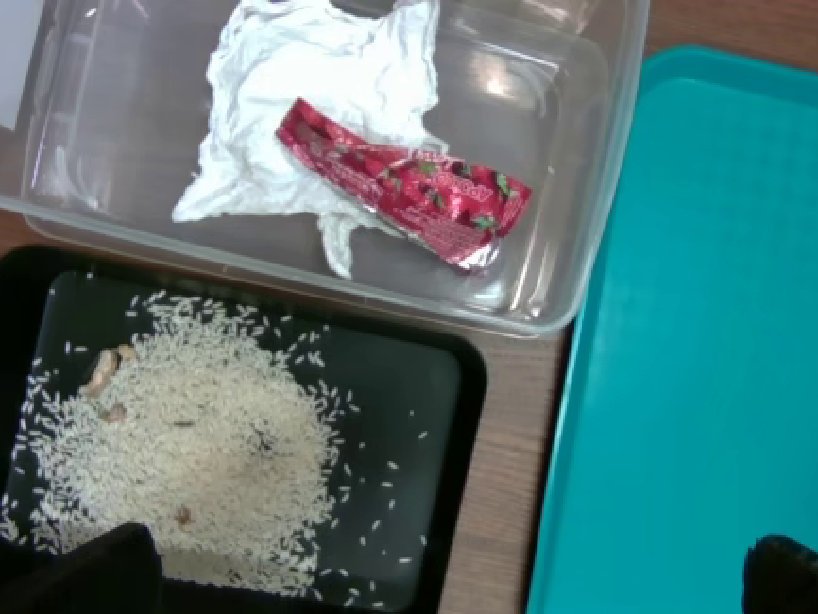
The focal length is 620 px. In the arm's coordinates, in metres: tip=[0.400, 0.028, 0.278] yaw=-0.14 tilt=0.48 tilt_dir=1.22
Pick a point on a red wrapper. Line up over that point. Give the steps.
Red wrapper: at (456, 204)
Going straight down, the gripper lands at: (404, 403)
Gap right in the picture ≈ 0.026 m
Gap up in the picture ≈ 0.113 m
Picture right, in the arm's axes = (cos(yaw), sin(yaw)) = (cos(-0.14), sin(-0.14)) = (0.990, -0.140)
Picture up, in the arm's axes = (-sin(yaw), cos(yaw)) = (0.140, 0.990)
Move = gap right · picture right + gap up · picture up = 0.026 · (0.990, -0.140) + 0.113 · (0.140, 0.990) = (0.042, 0.108) m
Goal = tip + move = (0.400, 0.028) + (0.042, 0.108) = (0.442, 0.136) m
Distance to move = √(0.042² + 0.108²) = 0.116 m
Lined up to begin with (within 0.02 m)? 0.116 ≥ 0.02, so no
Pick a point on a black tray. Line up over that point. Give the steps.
Black tray: at (412, 371)
Going straight down, the gripper lands at: (404, 403)
Gap right in the picture ≈ 0.004 m
Gap up in the picture ≈ 0.020 m
Picture right, in the arm's axes = (cos(yaw), sin(yaw)) = (cos(-0.14), sin(-0.14)) = (0.990, -0.140)
Picture up, in the arm's axes = (-sin(yaw), cos(yaw)) = (0.140, 0.990)
Move = gap right · picture right + gap up · picture up = 0.004 · (0.990, -0.140) + 0.020 · (0.140, 0.990) = (0.007, 0.019) m
Goal = tip + move = (0.400, 0.028) + (0.007, 0.019) = (0.407, 0.047) m
Distance to move = √(0.007² + 0.019²) = 0.02025 m
Lined up to begin with (within 0.02 m)? 0.02025 ≥ 0.02, so no
